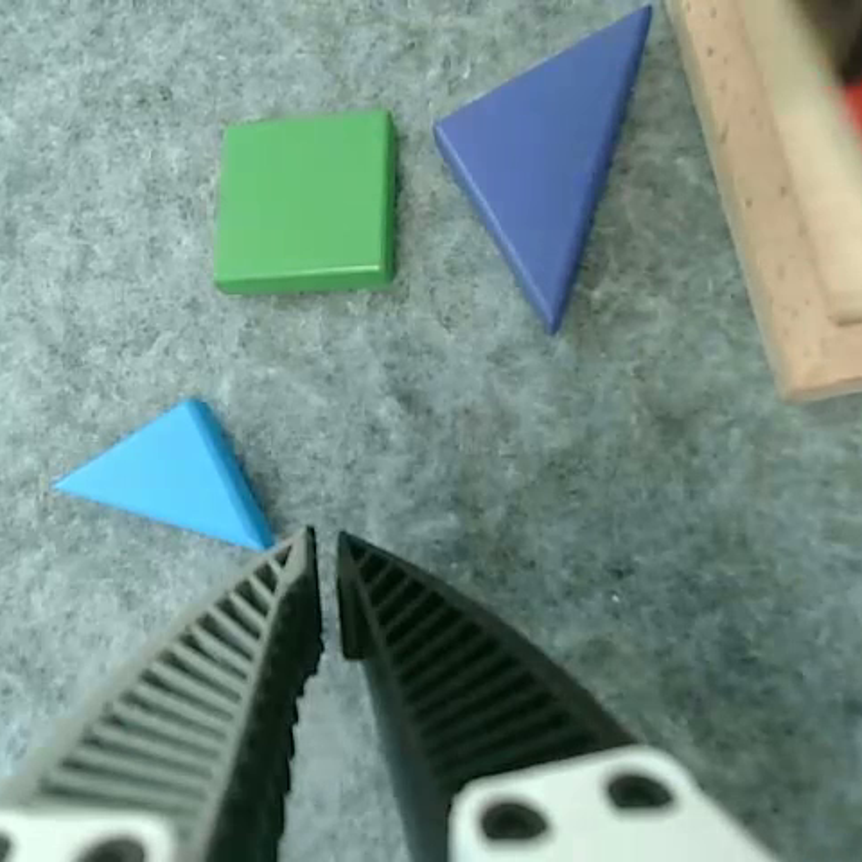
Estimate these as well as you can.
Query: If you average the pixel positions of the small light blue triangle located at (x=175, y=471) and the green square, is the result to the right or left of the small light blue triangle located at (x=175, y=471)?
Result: right
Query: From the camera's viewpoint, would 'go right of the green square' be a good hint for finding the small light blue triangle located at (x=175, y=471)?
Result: no
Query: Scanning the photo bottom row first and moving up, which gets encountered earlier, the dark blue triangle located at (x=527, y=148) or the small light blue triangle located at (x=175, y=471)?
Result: the small light blue triangle
